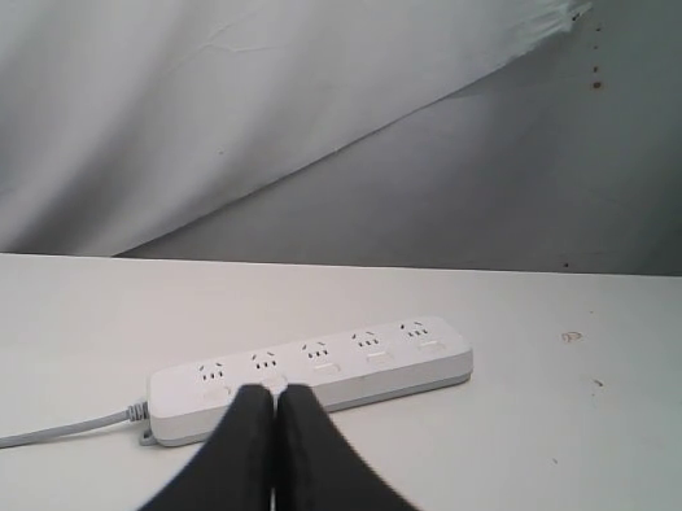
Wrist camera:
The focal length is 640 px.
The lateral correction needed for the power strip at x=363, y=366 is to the right.
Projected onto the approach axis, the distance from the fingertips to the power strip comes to thirty-one centimetres.
